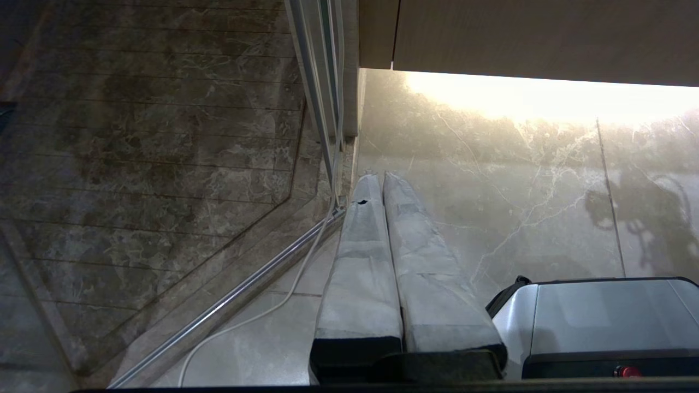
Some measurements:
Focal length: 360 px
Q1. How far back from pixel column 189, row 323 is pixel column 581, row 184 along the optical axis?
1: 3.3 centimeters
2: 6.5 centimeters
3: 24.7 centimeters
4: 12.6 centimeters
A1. 4

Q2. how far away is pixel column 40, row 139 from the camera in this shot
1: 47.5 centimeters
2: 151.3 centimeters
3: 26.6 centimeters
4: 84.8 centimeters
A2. 4

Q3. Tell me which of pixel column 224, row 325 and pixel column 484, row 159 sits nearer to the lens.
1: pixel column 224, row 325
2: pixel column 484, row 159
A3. 1

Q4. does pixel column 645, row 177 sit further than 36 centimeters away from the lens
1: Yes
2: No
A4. 1

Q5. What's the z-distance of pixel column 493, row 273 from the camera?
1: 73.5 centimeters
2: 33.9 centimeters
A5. 1

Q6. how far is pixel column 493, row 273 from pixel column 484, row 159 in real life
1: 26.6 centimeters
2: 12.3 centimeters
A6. 1

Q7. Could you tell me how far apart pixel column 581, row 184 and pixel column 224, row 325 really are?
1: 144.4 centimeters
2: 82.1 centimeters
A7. 2

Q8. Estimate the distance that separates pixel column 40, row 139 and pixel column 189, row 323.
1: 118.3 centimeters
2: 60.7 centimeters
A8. 2

